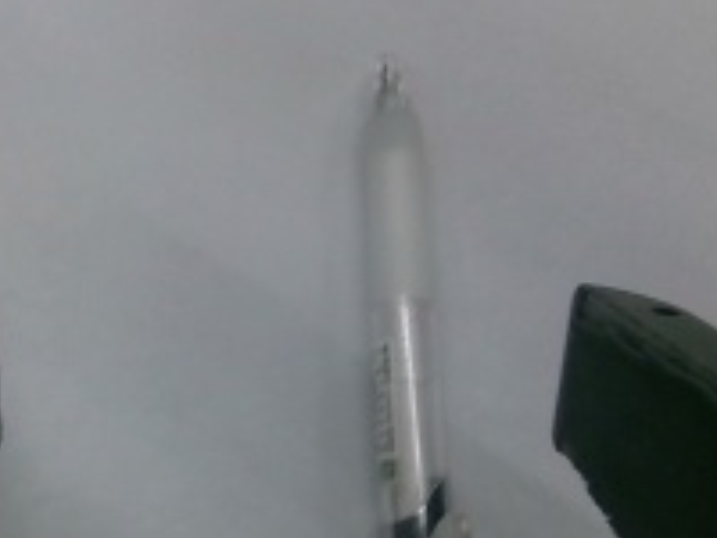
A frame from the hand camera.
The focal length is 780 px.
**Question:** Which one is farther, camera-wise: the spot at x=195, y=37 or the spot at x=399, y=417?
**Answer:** The spot at x=195, y=37

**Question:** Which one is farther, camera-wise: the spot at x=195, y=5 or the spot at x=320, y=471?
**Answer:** The spot at x=195, y=5

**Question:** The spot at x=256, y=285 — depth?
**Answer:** Approximately 146 millimeters

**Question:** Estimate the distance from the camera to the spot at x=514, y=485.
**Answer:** Approximately 139 millimeters

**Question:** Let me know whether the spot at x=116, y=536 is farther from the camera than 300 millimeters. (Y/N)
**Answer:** N

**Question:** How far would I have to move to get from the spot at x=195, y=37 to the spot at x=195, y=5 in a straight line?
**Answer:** Approximately 9 millimeters

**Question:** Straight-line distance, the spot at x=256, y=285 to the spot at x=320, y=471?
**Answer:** Approximately 36 millimeters

